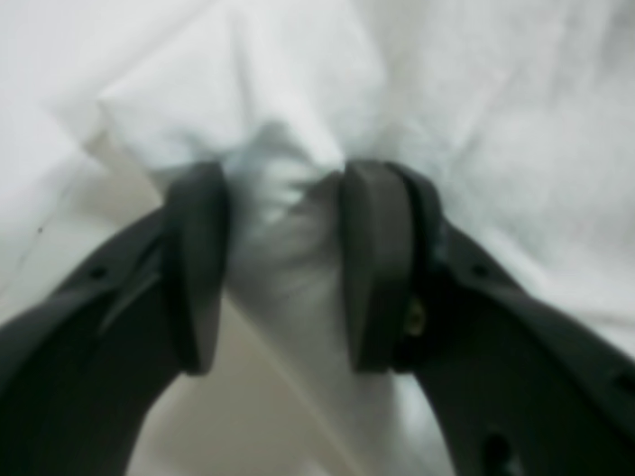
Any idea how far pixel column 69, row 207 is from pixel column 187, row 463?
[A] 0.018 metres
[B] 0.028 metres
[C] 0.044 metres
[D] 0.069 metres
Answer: D
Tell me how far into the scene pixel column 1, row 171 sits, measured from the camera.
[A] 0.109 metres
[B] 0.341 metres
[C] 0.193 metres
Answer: A
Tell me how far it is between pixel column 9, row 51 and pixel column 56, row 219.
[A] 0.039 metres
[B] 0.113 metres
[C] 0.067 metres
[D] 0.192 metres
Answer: A
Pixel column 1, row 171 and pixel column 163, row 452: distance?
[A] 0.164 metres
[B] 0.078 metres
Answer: B
